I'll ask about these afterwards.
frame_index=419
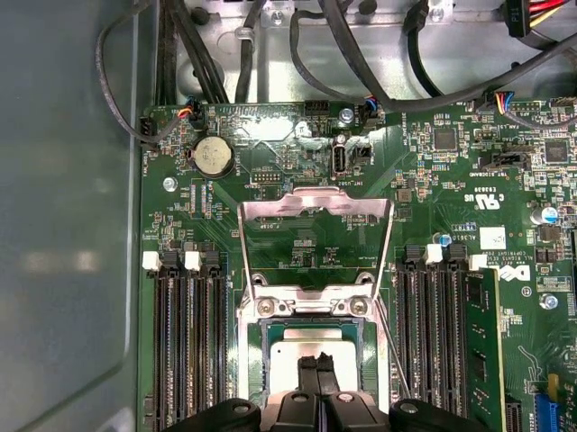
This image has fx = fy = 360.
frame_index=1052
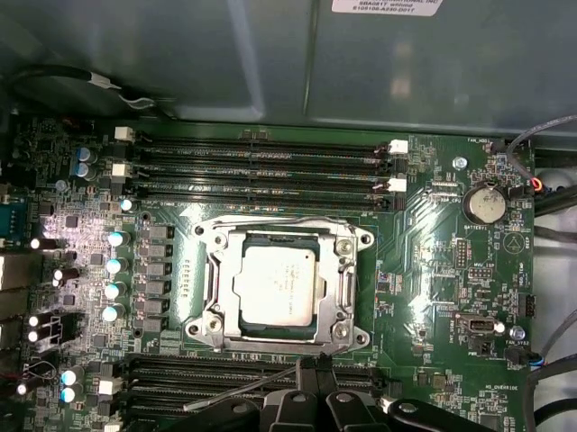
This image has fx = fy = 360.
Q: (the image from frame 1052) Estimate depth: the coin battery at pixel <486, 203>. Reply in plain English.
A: The coin battery at pixel <486, 203> sits 8 inches from the camera.
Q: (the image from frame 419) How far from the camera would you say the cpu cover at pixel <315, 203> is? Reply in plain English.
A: The distance from the camera to the cpu cover at pixel <315, 203> is 5 inches.
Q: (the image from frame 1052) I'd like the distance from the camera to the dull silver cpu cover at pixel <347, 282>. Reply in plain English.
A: From where the picture was taken, the dull silver cpu cover at pixel <347, 282> is about 8 inches away.
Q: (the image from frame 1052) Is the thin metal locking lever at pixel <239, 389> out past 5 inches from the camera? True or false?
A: true
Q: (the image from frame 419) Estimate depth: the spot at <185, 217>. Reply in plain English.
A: The estimated depth of the spot at <185, 217> from the camera is 7 inches.
